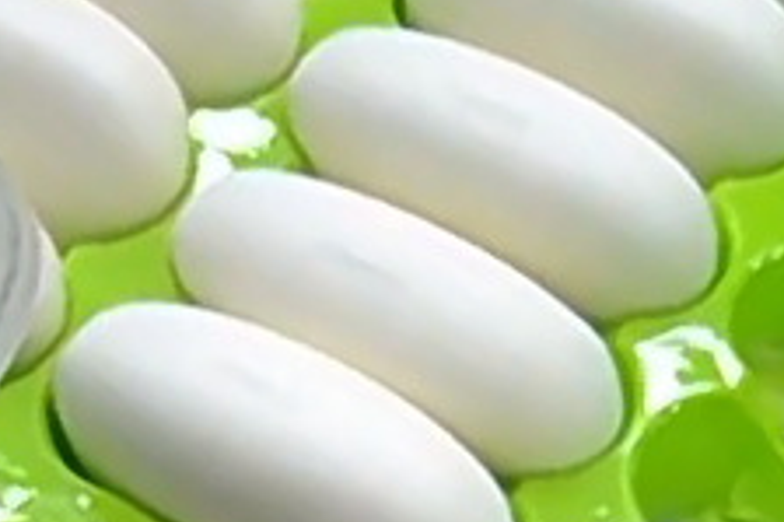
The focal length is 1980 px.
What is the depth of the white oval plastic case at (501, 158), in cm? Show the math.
Opposite edges: (301, 58), (712, 280)
Real span ≈ 6.7 cm
Span in pixels = √((712 − 301)² + (280 − 58)²) = 467 px
Distance from the camera = focal length × real span / span in pixels = 1980 × 6.7 / 467 = 28.4 cm
